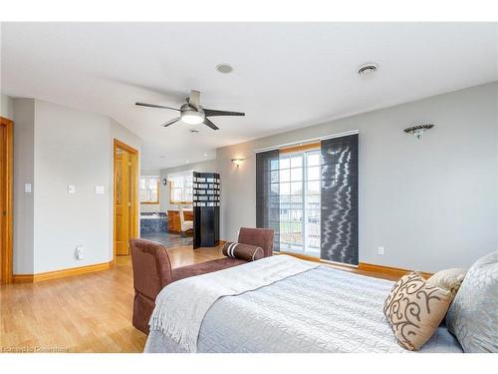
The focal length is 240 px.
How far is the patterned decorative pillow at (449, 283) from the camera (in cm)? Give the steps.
Edges: (428, 278), (457, 291)
Actual size ≈ 16.1 cm
Apparent size = √((457 − 428)² + (291 − 278)²) = 32 px
Distance from the camera = focal length × actual size / apparent size = 240 × 16.1 / 32 = 120.8 cm
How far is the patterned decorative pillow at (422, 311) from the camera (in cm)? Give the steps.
Edges: (436, 286), (401, 346)
Actual size ≈ 28.4 cm
Apparent size = √((436 − 401)² + (346 − 286)²) = 69 px
Distance from the camera = focal length × actual size / apparent size = 240 × 28.4 / 69 = 98.8 cm
